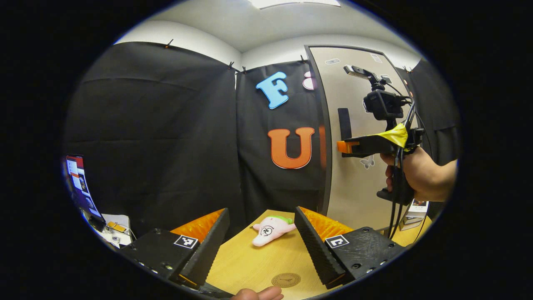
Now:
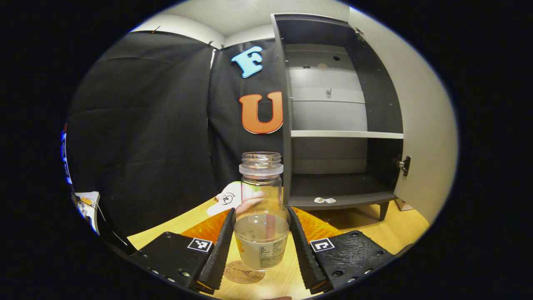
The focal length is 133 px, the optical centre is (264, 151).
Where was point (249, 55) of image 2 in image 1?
[273, 82]
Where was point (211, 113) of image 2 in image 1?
[240, 145]
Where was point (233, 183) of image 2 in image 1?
[270, 217]
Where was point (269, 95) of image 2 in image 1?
[297, 130]
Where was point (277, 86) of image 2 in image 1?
[305, 121]
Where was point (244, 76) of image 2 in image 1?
[270, 107]
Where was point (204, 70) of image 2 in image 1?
[229, 98]
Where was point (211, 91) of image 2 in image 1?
[238, 121]
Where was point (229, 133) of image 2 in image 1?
[259, 166]
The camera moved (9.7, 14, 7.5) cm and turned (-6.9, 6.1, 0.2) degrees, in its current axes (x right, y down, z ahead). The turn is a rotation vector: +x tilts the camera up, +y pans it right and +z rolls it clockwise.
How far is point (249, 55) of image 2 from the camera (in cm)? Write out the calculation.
In image 1: (273, 82)
Lens distortion: too large to triangulate
Estimated depth ≈ 81.0 cm
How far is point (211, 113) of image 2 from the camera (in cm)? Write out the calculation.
In image 1: (240, 145)
Lens distortion: too large to triangulate
Estimated depth ≈ 88.0 cm
